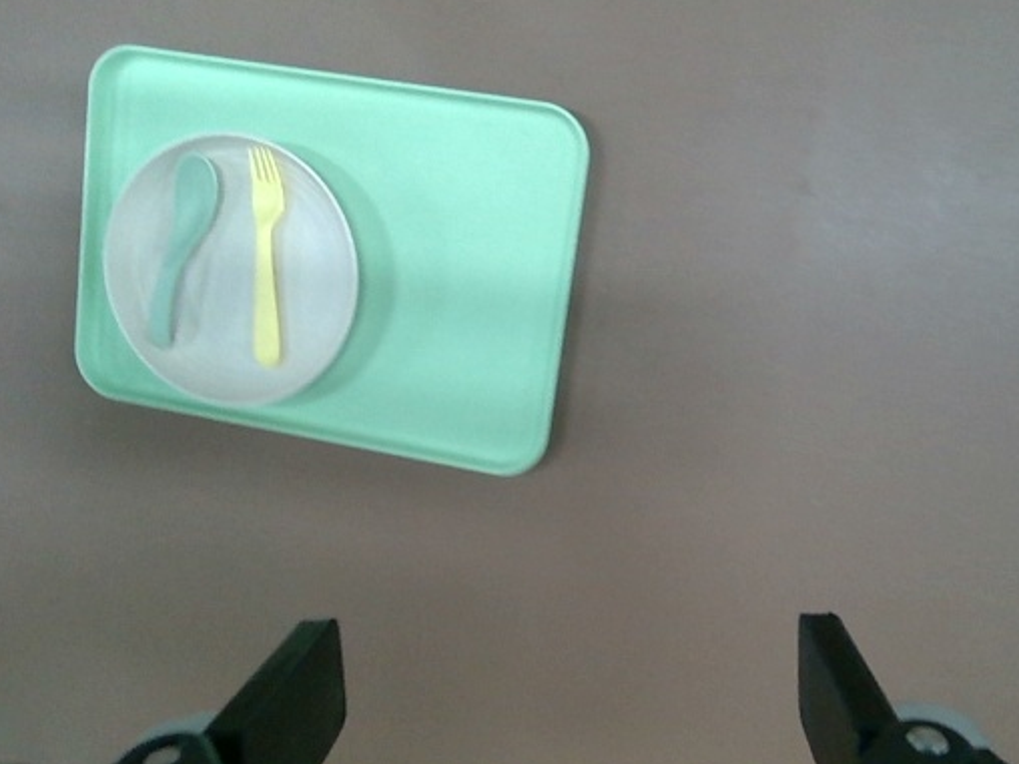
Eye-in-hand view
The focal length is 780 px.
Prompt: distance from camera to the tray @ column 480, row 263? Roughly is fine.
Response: 56cm

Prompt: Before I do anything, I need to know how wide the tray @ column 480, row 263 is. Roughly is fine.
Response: 27cm

